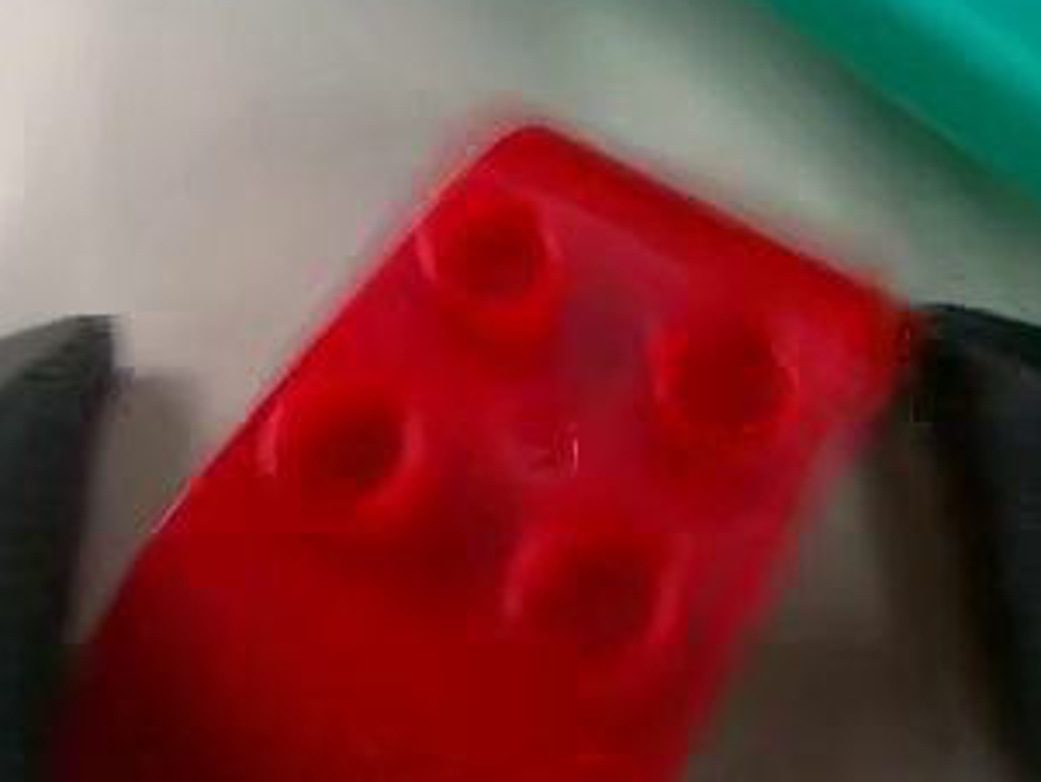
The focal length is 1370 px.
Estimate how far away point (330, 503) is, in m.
0.082
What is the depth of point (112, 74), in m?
0.120
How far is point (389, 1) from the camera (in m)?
0.122
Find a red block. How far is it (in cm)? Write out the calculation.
Pixel: (402, 673)
Edge pixels: (225, 446), (708, 708)
Span in pixels = sqrt((708 - 225)^2 + (708 - 446)^2) = 549 px
Physical span: about 3.2 cm
Distance = focal length * physical span / span in pixels = 1370 * 3.2 / 549 = 8.0 cm
